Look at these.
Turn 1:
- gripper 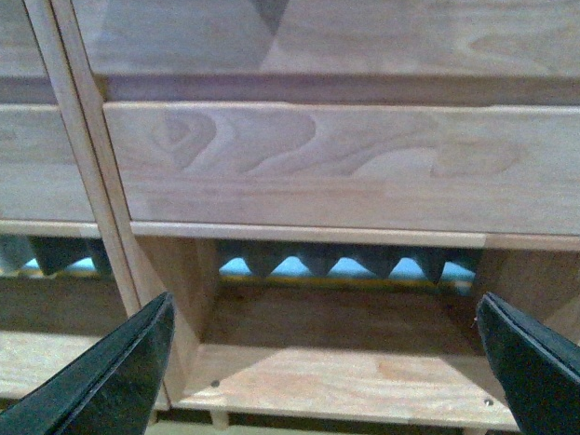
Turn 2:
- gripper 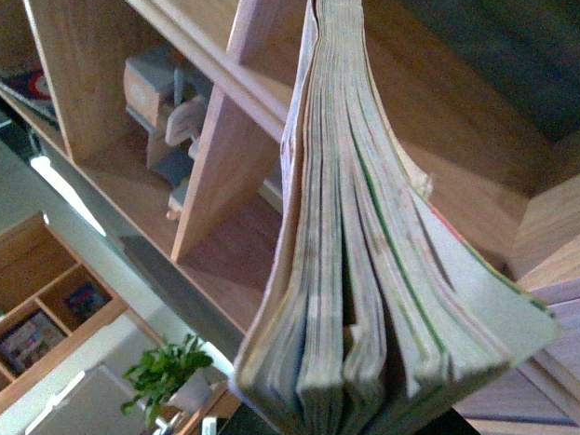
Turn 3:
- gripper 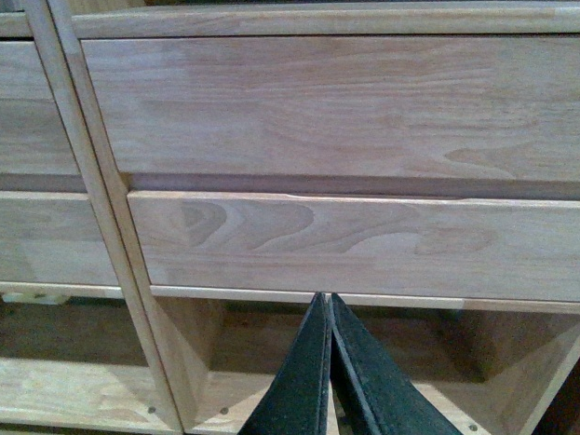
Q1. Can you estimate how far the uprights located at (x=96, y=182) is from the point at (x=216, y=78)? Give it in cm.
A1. 18.2

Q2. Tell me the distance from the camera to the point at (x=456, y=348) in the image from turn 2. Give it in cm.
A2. 5.8

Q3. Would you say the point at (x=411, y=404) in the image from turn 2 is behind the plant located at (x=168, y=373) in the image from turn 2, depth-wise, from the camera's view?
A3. No.

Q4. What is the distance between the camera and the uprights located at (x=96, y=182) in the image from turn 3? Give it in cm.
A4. 40.1

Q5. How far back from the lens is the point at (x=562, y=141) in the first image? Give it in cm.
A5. 34.0

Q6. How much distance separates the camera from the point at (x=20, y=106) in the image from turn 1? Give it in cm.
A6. 36.6

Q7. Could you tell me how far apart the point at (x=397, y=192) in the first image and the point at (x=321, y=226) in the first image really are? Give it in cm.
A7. 8.9

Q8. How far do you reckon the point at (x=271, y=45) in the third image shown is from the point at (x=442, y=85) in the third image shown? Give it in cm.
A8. 15.1

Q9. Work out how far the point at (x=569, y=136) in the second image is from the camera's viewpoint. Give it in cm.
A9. 47.7

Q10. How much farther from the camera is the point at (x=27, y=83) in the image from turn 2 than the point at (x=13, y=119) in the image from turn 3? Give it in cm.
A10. 47.5

